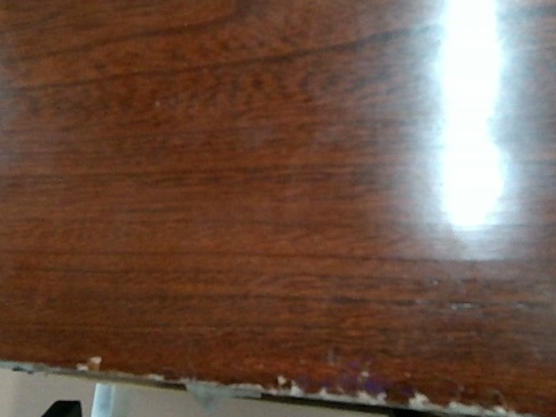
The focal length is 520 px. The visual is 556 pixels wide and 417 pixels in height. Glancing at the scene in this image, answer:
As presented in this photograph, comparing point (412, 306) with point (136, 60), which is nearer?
point (412, 306)

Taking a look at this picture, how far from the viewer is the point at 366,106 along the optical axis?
0.124m

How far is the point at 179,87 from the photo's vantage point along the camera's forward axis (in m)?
0.134

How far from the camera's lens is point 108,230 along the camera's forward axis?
125 mm

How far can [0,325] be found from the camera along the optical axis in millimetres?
123

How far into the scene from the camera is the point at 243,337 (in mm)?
112

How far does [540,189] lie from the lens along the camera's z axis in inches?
4.37

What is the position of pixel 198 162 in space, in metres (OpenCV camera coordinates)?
(-0.019, -0.011, 0.127)

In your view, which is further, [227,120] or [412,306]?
[227,120]

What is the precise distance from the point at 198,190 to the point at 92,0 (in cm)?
6.8

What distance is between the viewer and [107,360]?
4.55 inches

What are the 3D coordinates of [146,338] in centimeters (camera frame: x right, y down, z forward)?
(-3.0, 3.0, 11.6)

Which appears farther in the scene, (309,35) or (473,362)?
(309,35)

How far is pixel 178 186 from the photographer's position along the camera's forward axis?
0.125 metres

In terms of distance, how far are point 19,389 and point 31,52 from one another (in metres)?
0.272

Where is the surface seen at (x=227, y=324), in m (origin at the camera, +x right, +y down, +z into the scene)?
(-0.011, 0.026, 0.114)

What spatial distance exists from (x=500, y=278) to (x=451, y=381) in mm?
24

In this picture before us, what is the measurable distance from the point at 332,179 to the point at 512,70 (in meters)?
0.048

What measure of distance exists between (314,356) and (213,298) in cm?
2.6

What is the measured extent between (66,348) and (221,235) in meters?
0.045

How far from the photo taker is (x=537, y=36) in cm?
12.2
